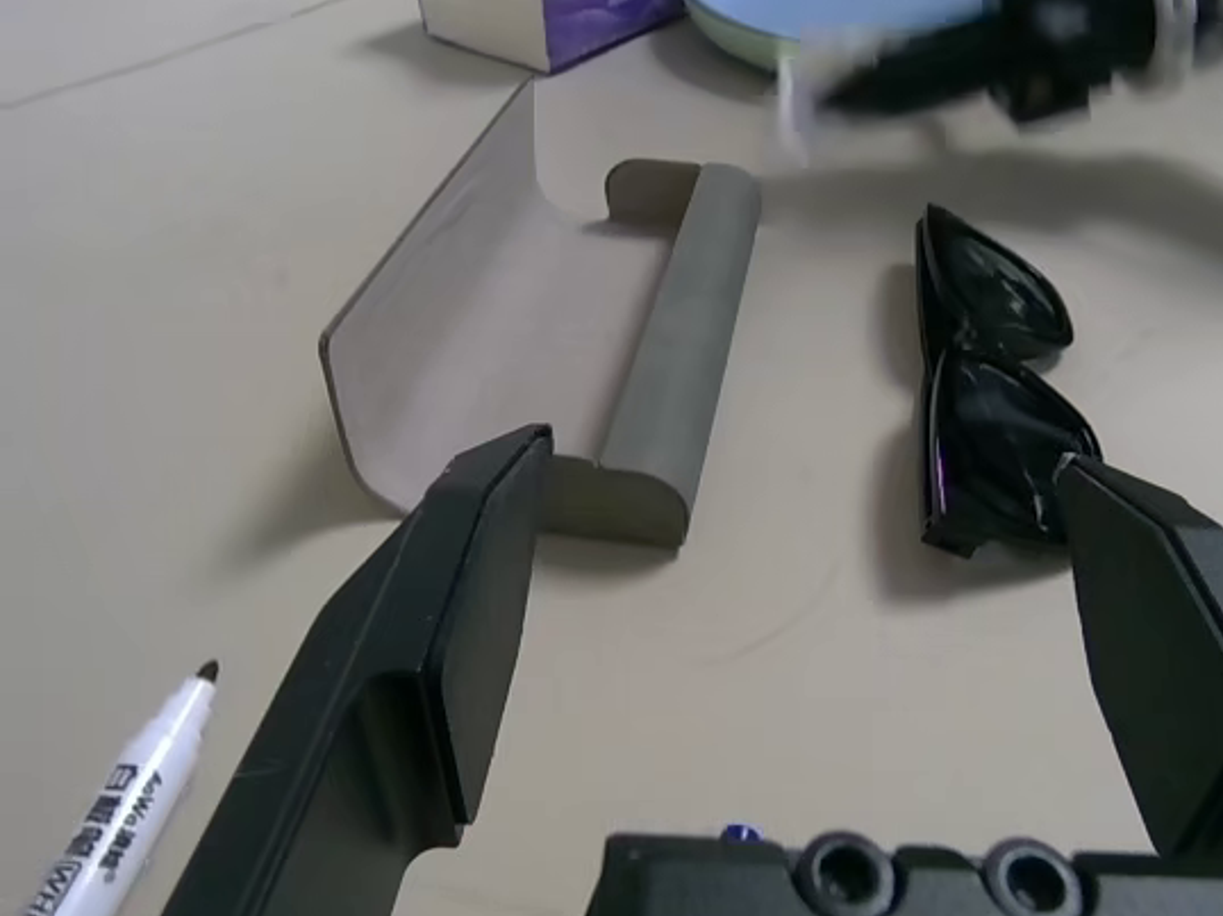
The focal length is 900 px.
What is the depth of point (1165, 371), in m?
0.281
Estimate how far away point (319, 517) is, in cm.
23.5
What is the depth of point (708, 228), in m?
0.291
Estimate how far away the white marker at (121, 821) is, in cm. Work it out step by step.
True size ≈ 1.3 cm
Endpoints: (94, 805), (154, 842)
Size in the image = √((154 − 94)² + (842 − 805)²) = 70 px
Distance = focal length × true size ÷ size in the image = 900 × 1.3 ÷ 70 = 16.7 cm
